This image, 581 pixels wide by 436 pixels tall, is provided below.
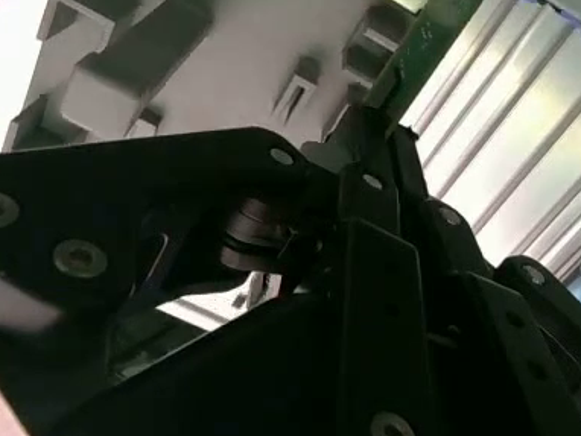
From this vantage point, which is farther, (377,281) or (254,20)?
(254,20)

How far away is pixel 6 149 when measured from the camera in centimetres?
39.3

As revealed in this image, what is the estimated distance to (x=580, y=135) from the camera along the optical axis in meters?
0.383

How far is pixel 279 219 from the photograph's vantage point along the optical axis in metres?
0.114

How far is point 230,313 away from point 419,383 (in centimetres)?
44.8

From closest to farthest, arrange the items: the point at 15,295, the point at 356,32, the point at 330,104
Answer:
the point at 15,295
the point at 356,32
the point at 330,104

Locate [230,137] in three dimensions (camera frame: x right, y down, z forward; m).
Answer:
(-0.011, -0.015, 0.115)

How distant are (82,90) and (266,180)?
0.540 feet

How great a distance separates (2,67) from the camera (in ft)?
1.346

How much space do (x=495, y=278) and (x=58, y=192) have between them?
0.274 ft

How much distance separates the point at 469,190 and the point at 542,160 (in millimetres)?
53

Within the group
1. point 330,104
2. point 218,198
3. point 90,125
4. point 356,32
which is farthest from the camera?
point 330,104

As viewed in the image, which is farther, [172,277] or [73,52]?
[73,52]

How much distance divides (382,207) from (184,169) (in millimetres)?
41

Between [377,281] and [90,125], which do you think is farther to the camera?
[90,125]

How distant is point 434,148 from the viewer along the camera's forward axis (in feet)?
1.317

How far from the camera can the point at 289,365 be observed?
0.257 feet

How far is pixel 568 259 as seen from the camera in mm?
438

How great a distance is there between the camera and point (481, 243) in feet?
1.451

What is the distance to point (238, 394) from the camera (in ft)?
0.236

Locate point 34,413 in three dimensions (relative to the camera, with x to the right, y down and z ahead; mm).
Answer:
(-28, 21, 69)

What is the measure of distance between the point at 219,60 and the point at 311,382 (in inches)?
12.89

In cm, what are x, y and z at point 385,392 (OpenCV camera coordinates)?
(1.1, 2.1, 7.2)
